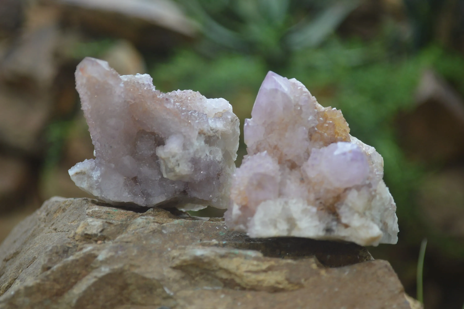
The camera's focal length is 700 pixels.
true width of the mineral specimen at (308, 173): 6.0 cm
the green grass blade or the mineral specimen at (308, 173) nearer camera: The mineral specimen
